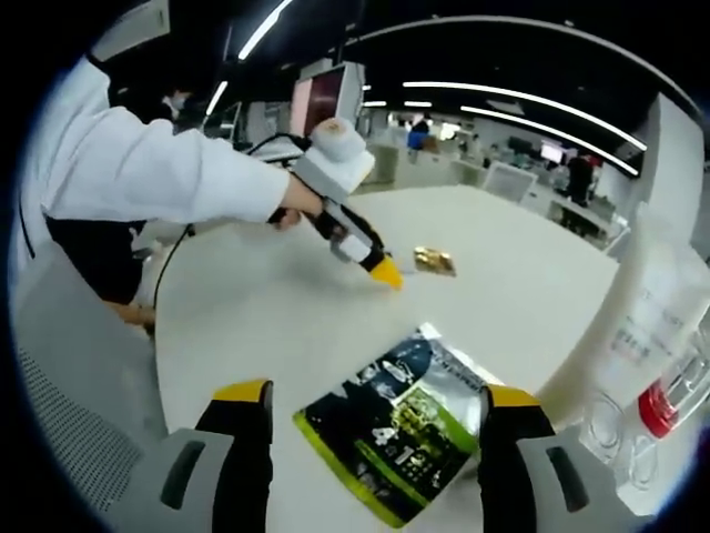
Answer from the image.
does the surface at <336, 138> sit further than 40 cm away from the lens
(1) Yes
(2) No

(2) No

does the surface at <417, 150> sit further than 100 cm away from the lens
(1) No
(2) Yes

(2) Yes

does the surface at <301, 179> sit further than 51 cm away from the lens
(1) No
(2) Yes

(1) No

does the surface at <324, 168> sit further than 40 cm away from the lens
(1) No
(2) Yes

(1) No

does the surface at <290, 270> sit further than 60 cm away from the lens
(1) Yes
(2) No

(2) No

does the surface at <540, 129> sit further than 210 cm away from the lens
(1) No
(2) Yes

(2) Yes

